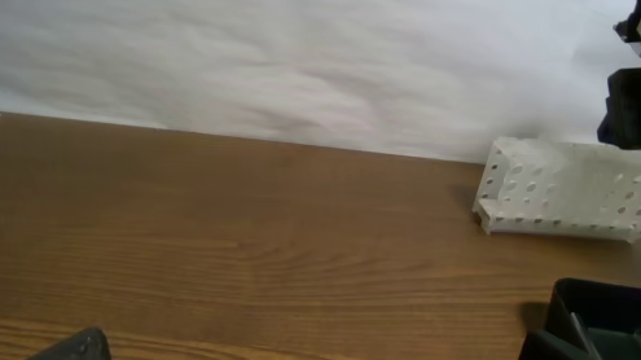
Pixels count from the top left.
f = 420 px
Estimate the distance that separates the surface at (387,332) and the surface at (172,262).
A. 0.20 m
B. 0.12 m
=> A
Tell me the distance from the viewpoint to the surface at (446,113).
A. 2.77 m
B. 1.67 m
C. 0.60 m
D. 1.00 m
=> C
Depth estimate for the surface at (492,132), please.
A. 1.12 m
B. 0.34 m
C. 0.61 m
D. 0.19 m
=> C
